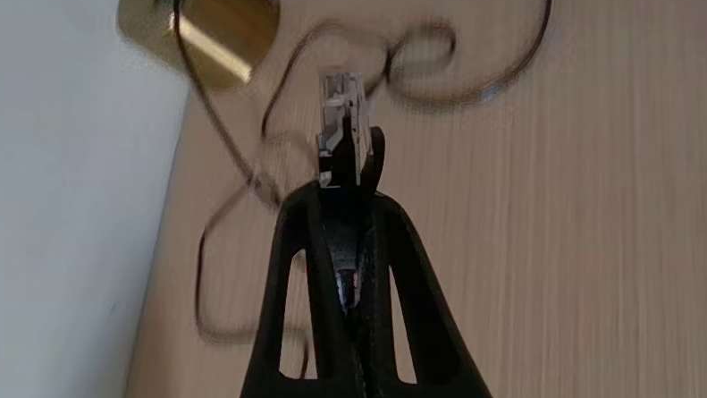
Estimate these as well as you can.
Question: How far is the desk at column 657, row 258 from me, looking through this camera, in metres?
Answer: 0.337 metres.

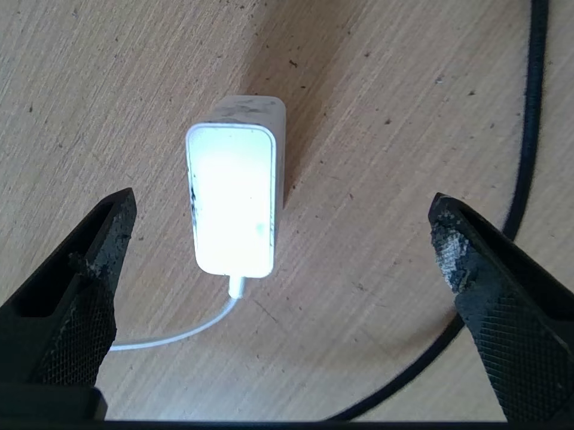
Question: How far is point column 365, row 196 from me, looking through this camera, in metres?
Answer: 0.169 metres.

